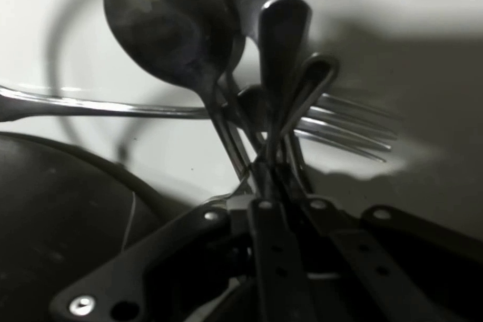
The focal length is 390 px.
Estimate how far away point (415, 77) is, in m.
0.149
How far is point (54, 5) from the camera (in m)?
0.141
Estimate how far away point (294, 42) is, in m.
0.136
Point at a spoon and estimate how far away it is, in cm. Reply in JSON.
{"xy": [172, 24], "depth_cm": 13.1}
